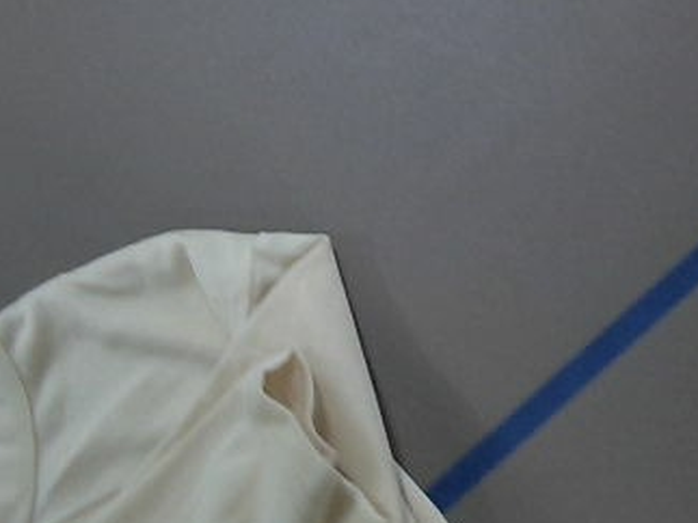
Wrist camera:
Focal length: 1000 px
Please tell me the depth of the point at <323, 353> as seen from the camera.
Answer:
~351mm
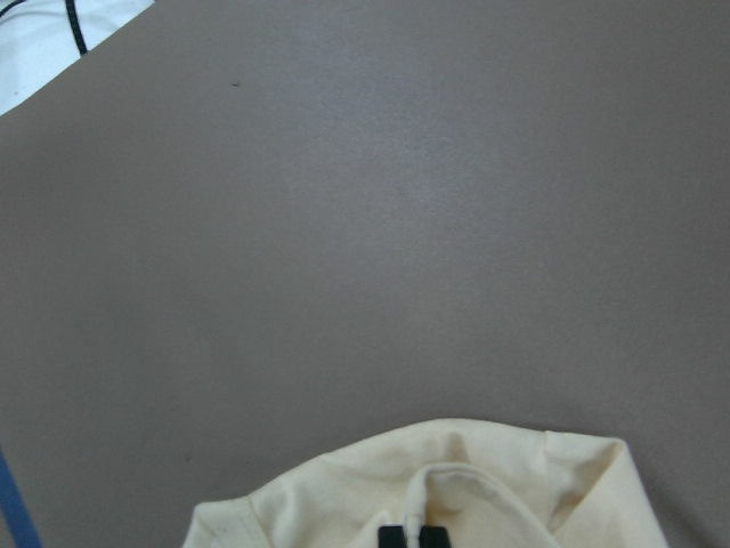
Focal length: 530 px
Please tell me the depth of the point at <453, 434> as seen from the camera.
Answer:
~193mm
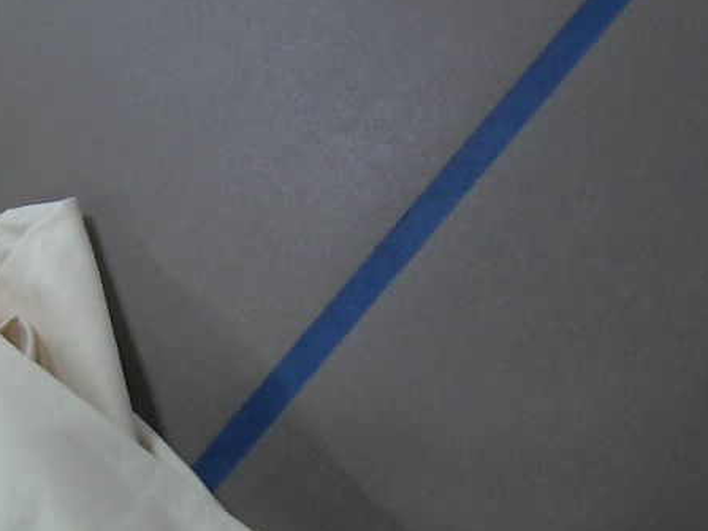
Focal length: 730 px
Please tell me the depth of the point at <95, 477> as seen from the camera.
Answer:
~185mm
